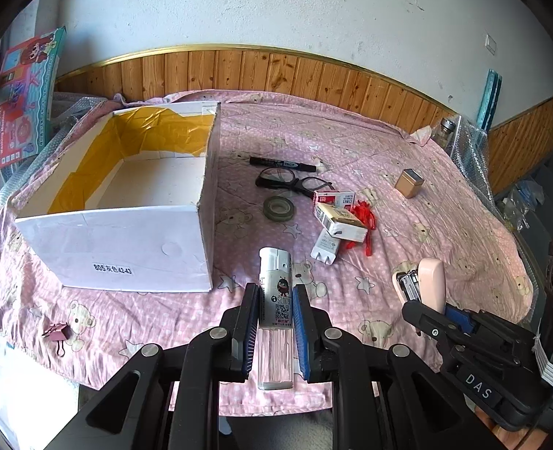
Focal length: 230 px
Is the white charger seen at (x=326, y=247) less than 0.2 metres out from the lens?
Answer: Nope
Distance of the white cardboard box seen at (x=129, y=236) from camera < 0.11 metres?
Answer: Nope
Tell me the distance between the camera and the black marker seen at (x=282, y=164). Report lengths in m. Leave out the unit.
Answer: 0.434
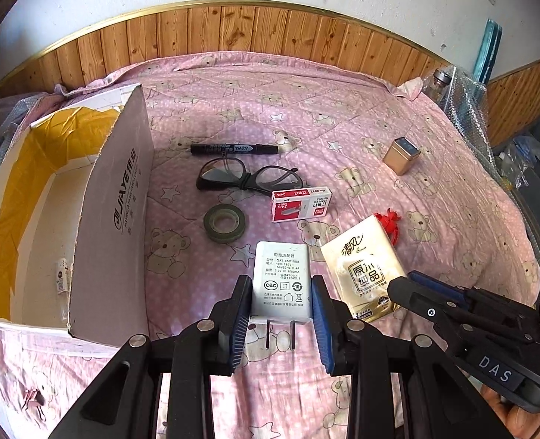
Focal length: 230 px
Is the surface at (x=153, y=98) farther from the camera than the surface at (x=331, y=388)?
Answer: Yep
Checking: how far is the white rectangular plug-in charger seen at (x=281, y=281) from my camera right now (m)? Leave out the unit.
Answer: 0.110
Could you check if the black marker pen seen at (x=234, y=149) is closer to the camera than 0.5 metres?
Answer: Yep
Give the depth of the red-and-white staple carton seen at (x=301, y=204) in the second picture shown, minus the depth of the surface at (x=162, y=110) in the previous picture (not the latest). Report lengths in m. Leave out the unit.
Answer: -0.080
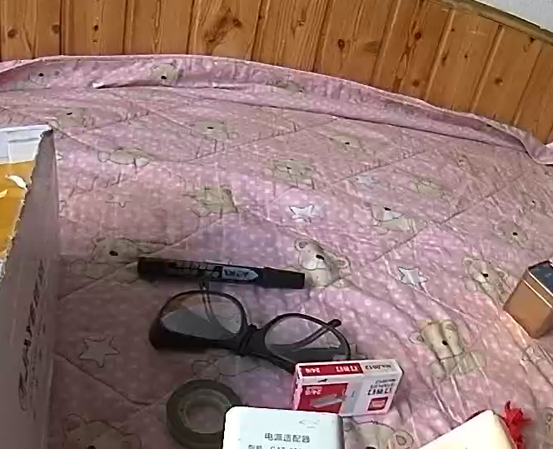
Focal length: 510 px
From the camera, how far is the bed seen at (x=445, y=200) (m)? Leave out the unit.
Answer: 0.603
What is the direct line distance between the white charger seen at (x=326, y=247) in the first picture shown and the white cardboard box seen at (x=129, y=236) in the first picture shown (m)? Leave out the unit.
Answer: 0.225
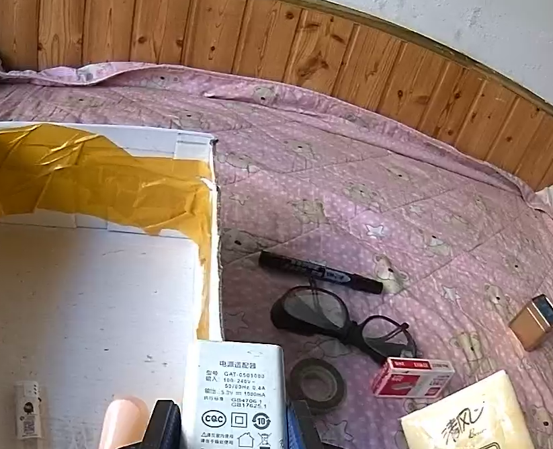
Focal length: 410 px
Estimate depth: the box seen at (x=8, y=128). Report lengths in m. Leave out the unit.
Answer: 0.306
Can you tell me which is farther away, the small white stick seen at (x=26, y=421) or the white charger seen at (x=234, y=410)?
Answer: small white stick
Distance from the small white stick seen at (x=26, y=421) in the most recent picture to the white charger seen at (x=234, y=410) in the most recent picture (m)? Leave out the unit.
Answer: 0.207
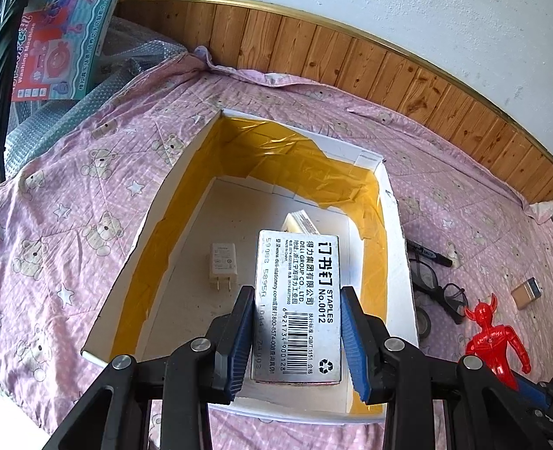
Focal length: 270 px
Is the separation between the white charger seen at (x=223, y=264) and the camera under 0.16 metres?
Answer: Nope
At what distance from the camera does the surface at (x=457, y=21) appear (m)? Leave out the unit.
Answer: 0.392
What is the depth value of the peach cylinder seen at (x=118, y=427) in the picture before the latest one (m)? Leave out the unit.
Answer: 0.209
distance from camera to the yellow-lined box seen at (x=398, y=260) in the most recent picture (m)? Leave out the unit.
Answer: 0.225
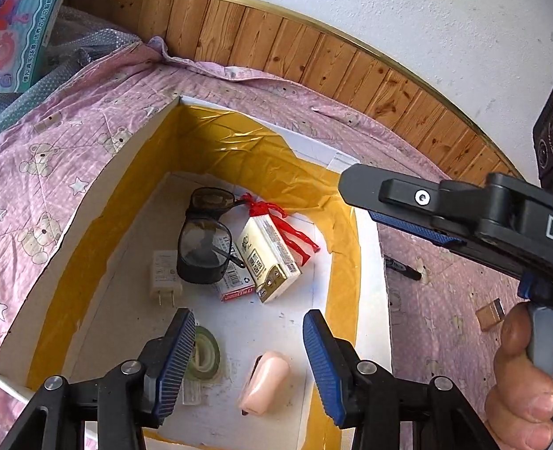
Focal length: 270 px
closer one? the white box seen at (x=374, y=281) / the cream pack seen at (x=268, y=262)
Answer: white box
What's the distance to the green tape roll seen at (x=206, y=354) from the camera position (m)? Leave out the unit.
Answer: 0.217
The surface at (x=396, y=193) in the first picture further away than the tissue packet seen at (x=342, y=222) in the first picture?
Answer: Yep
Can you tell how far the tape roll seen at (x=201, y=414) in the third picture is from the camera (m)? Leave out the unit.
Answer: 0.294
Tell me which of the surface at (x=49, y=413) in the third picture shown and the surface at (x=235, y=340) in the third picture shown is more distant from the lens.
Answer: surface at (x=235, y=340) in the third picture shown
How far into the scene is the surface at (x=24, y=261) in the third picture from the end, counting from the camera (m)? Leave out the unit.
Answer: 0.335
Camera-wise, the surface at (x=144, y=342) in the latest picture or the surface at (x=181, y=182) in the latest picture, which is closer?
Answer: surface at (x=144, y=342) in the latest picture
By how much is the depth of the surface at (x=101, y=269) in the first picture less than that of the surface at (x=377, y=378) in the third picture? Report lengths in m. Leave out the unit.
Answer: 0.123
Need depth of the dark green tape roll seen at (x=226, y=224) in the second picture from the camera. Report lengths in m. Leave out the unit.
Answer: 0.257
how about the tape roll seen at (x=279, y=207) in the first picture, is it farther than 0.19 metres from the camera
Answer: Yep
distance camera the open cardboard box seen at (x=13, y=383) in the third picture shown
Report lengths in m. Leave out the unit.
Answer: 0.191
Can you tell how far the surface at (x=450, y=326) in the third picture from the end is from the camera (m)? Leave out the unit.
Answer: 0.423
